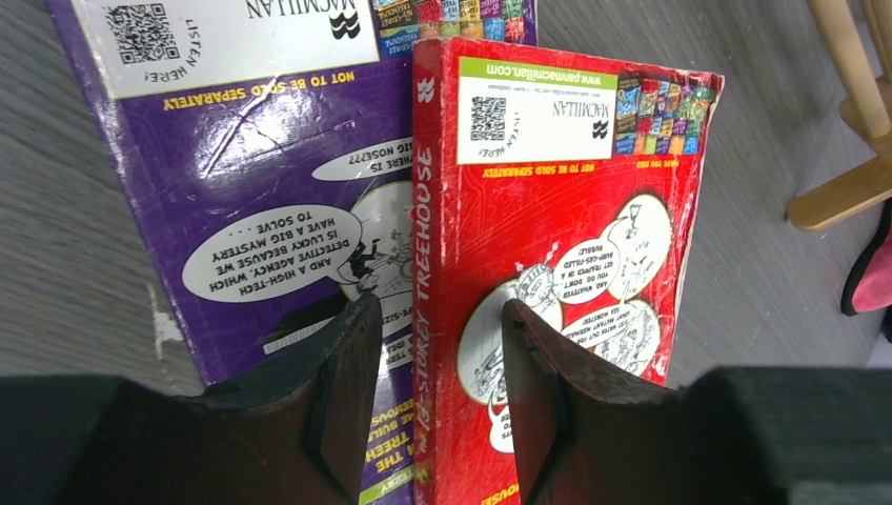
I need the distance from the fingertips to the red book at column 552, row 215. Reply in plain English. -> Approximately 5 cm.
Am I, at my fingertips, closer than 20 cm to the purple paperback book at column 249, row 92? -> Yes
